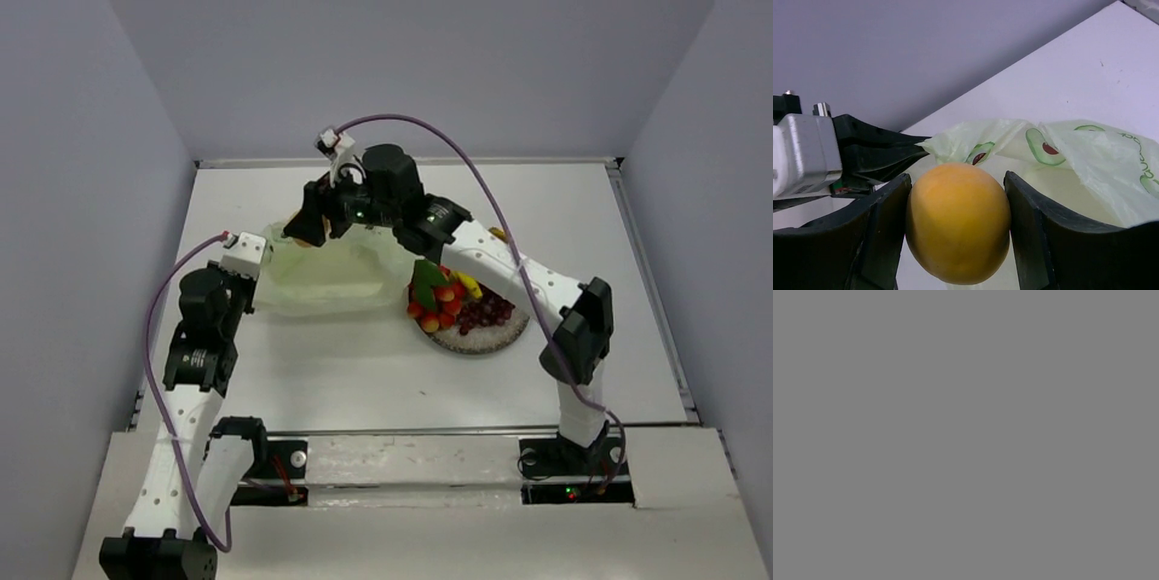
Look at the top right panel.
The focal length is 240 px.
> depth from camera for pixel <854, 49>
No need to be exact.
45 cm
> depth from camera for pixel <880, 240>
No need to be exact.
9 cm
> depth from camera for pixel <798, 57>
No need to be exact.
43 cm
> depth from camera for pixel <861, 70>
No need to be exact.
49 cm
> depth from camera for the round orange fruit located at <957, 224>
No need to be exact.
11 cm
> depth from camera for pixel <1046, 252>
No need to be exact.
8 cm
